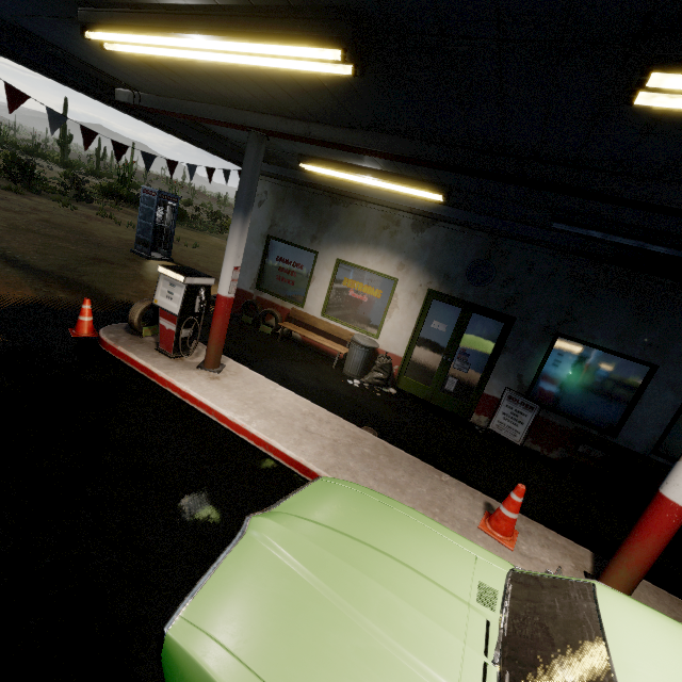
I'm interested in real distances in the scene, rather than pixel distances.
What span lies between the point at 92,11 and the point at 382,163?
148 inches

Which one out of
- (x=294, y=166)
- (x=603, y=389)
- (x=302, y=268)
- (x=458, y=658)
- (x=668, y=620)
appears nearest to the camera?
(x=458, y=658)

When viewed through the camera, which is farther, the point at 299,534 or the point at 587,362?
the point at 587,362

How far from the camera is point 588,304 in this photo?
658cm

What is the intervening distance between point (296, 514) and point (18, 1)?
578 cm

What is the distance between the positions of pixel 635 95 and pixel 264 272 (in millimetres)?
8968

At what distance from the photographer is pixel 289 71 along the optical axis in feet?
10.5

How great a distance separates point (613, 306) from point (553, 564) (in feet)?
15.9

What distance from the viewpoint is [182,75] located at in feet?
13.8

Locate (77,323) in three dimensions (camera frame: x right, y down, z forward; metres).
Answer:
(-4.85, -0.32, 6.27)

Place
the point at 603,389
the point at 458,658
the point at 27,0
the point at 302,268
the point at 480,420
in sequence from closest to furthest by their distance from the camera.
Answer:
1. the point at 458,658
2. the point at 27,0
3. the point at 603,389
4. the point at 480,420
5. the point at 302,268

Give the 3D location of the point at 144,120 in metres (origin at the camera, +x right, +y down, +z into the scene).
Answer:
(-3.75, -4.19, 6.50)

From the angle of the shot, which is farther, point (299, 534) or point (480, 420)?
point (480, 420)

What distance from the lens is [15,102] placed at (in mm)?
4906

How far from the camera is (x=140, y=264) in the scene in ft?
41.5

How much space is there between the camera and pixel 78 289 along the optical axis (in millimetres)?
8438

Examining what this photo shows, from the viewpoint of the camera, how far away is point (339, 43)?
2256 mm

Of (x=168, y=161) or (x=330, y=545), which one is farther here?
(x=168, y=161)

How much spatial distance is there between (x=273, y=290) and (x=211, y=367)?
14.0 ft

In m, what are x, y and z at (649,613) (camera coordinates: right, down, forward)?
(1.89, 1.67, 2.09)

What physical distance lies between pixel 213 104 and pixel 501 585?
262 inches

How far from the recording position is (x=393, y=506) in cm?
301

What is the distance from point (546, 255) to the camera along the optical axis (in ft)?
22.3
